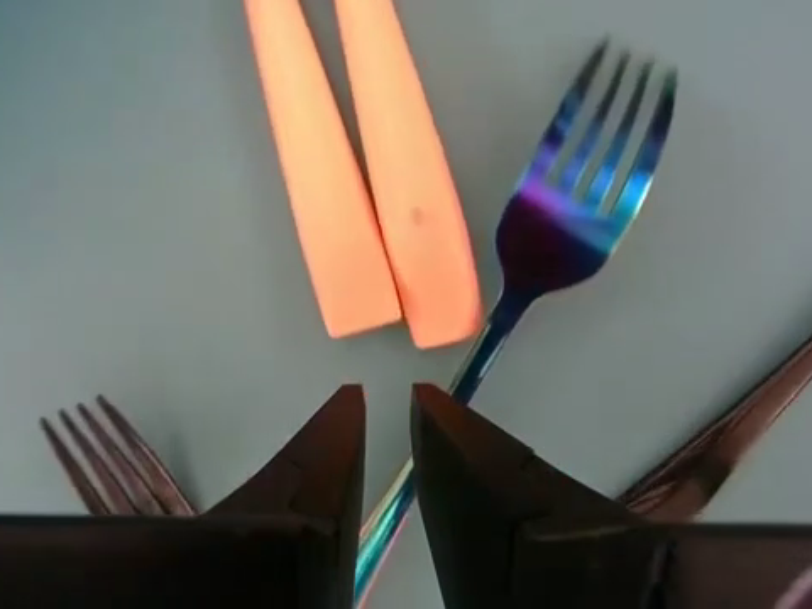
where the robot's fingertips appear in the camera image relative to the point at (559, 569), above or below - Above
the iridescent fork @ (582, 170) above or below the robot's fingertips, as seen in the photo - Above
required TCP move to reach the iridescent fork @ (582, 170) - Right by 4.9 centimetres, up by 4.2 centimetres, forward by 3.7 centimetres
